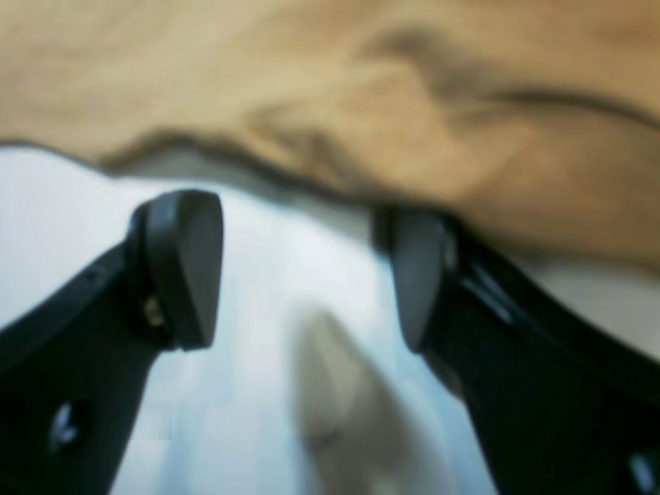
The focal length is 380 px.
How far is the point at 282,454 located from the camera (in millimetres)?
128

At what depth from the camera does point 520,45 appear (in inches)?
4.48

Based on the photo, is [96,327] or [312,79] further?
[312,79]

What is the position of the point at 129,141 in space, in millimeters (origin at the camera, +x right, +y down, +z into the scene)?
(-105, -55, 190)

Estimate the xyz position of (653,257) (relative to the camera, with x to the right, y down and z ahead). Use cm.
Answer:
(8.0, 0.2, 9.8)

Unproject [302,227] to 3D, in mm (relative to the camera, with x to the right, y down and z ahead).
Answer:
(-10, -8, 142)

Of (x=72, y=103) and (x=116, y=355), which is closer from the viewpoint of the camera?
(x=116, y=355)

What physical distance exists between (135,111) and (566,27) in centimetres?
19.0

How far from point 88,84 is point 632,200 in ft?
0.89

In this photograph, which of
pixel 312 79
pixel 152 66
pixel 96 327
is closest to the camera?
pixel 96 327

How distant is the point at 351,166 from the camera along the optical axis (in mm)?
117

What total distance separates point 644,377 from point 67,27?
340mm

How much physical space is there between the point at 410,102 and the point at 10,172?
0.28 m

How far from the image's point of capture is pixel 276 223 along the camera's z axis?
147 millimetres

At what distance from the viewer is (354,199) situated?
0.436 ft

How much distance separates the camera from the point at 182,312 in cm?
8.3

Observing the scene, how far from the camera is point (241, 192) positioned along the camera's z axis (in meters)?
0.16

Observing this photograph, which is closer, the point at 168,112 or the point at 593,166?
the point at 593,166

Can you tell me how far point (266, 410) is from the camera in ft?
0.44

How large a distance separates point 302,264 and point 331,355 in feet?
0.11

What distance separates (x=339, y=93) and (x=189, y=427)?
138 mm

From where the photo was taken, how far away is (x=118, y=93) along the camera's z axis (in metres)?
0.20

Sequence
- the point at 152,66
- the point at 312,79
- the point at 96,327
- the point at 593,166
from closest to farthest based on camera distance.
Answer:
1. the point at 96,327
2. the point at 593,166
3. the point at 312,79
4. the point at 152,66
